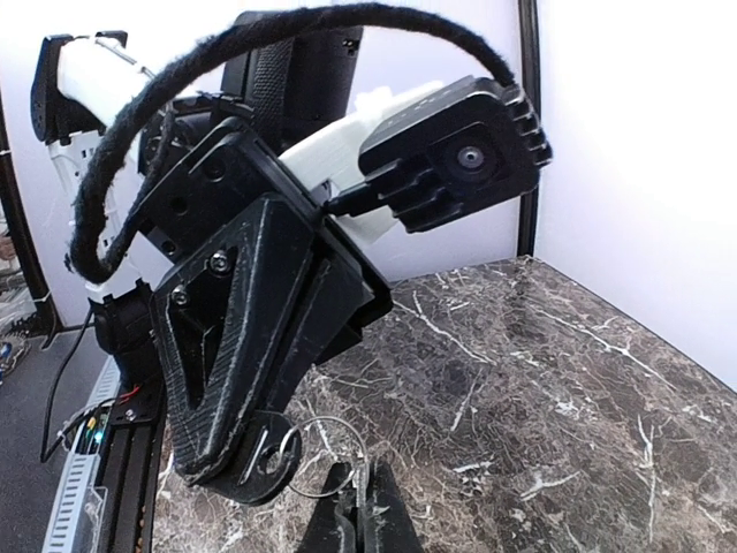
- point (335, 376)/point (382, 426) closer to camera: point (382, 426)
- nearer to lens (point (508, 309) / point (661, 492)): point (661, 492)
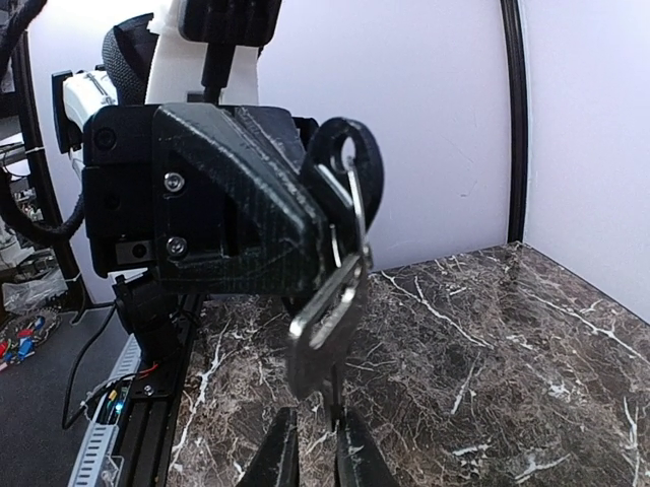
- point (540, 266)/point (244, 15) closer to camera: point (244, 15)
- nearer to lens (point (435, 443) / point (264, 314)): point (435, 443)
